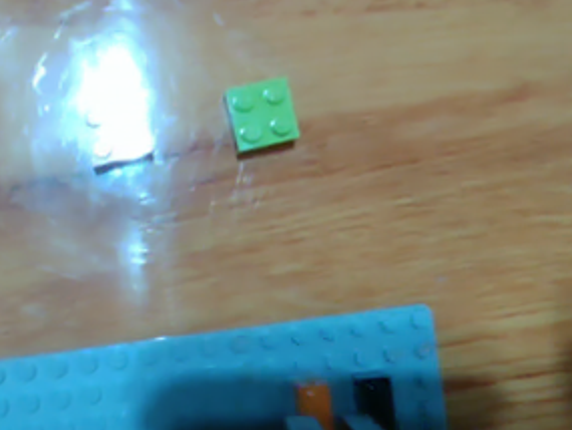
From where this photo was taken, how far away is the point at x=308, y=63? 243 mm
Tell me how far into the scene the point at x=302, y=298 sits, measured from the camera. 241 mm
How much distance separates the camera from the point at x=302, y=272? 242 mm
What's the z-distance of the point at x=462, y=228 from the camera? 249 mm
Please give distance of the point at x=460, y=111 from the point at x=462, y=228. 31 mm
